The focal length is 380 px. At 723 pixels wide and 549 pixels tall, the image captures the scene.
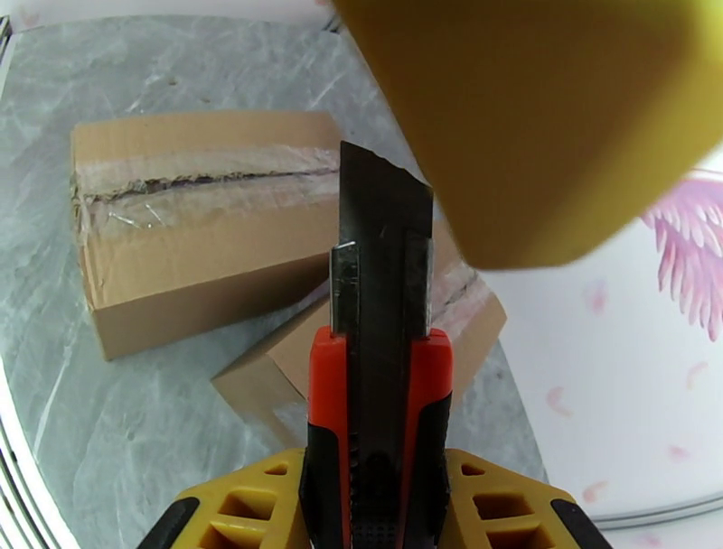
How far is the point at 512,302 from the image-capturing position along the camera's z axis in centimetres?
62.6

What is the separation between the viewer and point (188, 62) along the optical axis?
1.453 ft

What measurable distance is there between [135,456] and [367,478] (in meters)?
0.31

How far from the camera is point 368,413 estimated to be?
7.2cm

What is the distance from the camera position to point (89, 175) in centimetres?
17.6

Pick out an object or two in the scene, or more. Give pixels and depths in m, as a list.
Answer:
- red utility knife [378,396]: 0.072 m

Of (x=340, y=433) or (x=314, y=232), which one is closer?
(x=340, y=433)

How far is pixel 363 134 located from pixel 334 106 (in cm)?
7.2

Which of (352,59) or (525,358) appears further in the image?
(352,59)

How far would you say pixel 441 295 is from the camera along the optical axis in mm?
335

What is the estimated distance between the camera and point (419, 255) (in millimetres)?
70

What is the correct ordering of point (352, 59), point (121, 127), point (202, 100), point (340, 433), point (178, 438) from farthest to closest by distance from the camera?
point (352, 59), point (202, 100), point (178, 438), point (121, 127), point (340, 433)

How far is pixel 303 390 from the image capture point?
22.4 centimetres

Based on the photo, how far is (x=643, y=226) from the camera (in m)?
0.45

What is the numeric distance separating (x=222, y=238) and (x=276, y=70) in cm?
45.6

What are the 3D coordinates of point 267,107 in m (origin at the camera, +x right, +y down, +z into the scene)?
(-0.154, -0.249, 0.511)

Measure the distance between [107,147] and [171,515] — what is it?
0.23 metres

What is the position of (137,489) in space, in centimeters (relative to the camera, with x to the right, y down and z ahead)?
(-21.3, 19.5, 24.9)
